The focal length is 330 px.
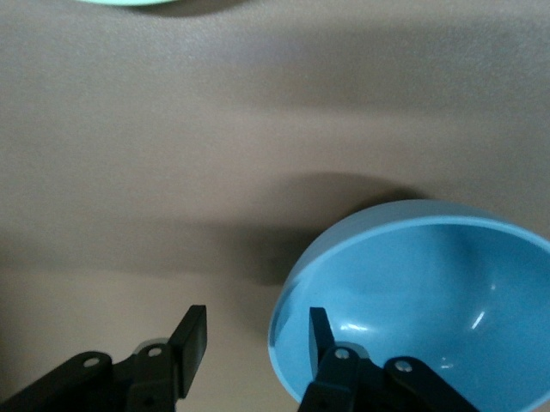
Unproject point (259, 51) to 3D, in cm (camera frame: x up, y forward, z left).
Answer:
(7.0, 14.7, 0.8)

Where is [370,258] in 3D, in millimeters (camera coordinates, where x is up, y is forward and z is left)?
(-28, 187, -52)

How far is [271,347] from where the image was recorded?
151mm

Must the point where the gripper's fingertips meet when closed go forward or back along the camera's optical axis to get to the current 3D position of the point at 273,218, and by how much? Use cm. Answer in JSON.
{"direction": "forward", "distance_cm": 2.0}

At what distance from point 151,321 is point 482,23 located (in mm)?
249

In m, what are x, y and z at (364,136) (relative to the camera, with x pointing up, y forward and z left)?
(0.035, 0.160, -0.042)

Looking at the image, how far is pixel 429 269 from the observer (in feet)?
0.611

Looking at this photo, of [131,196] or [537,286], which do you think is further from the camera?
[131,196]

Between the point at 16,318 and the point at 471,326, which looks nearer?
the point at 471,326

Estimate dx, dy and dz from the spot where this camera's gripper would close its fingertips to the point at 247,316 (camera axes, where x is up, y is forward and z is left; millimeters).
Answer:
(-8, 56, 10)

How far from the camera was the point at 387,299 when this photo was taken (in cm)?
19.7

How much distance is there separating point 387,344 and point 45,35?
240 mm

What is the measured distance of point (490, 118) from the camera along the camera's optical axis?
0.497 feet

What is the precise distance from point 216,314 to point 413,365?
14.5 centimetres

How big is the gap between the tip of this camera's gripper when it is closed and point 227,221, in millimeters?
63

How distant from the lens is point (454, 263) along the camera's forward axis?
18.2 centimetres

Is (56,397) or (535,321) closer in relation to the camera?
(56,397)

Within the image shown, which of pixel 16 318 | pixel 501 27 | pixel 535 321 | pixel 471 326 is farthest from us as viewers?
pixel 16 318

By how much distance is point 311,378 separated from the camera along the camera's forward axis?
17.6cm

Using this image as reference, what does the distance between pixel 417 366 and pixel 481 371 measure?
9.7 cm

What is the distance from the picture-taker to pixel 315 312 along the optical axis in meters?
0.151

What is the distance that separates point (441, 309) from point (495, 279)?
35mm

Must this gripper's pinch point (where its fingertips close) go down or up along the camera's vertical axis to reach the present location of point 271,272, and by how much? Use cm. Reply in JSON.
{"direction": "up", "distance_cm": 2.4}

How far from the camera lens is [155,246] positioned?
200mm

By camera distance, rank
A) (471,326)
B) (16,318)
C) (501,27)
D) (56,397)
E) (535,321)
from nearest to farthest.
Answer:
(56,397) → (501,27) → (535,321) → (471,326) → (16,318)

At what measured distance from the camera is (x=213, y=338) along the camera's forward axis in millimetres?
232

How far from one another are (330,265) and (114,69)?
149mm
